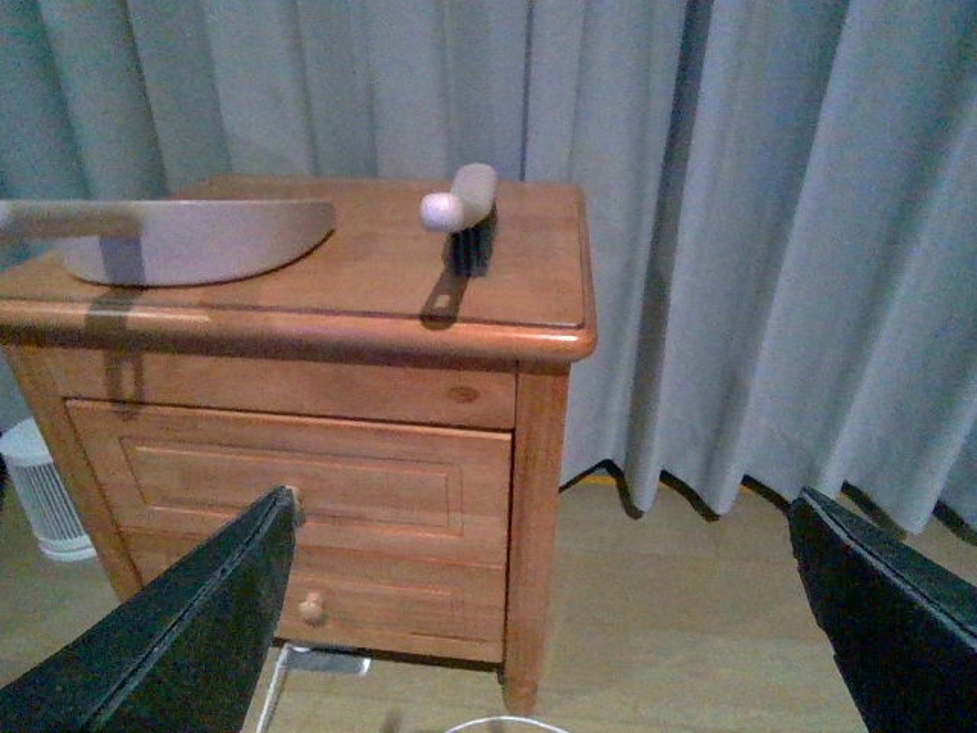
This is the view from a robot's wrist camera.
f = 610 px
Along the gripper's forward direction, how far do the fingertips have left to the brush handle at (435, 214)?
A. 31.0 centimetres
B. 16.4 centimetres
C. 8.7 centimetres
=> A. 31.0 centimetres
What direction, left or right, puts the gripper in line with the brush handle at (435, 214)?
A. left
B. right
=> A. left
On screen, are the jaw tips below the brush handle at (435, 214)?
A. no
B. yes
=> B. yes
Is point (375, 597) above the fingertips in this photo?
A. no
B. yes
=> A. no
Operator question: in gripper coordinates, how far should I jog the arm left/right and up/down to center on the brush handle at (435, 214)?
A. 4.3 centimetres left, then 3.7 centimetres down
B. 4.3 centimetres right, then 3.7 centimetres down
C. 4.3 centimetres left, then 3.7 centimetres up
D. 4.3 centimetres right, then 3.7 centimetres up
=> A. 4.3 centimetres left, then 3.7 centimetres down
